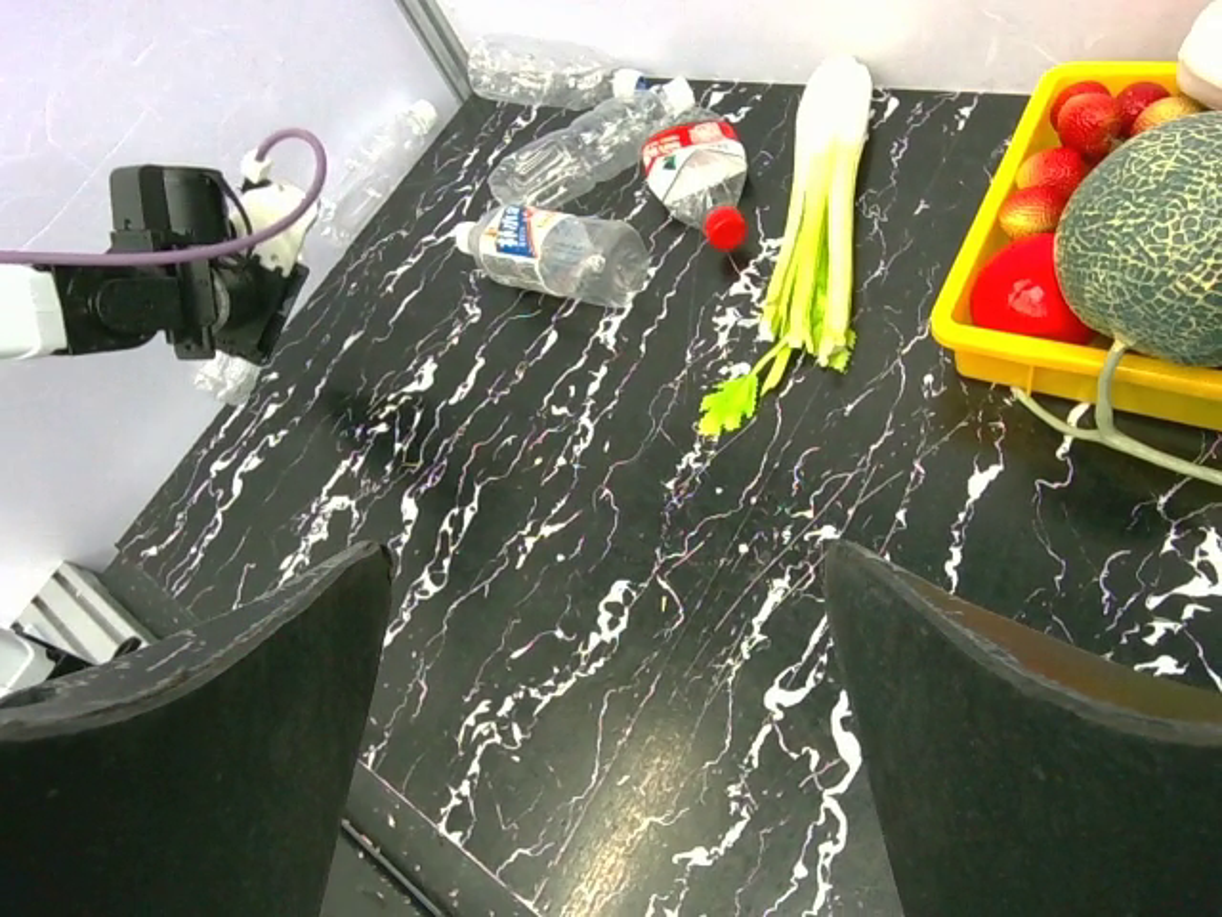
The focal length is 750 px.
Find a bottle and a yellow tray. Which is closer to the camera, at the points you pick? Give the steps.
Bottle: at (587, 258), depth ~ 61.2 cm
Yellow tray: at (1152, 386), depth ~ 40.0 cm
Depths: 40.0 < 61.2
Answer: yellow tray
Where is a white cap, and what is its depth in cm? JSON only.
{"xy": [625, 81], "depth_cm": 76.7}
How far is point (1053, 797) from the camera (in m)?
0.072
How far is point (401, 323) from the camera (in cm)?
75.5
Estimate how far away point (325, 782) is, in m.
0.114
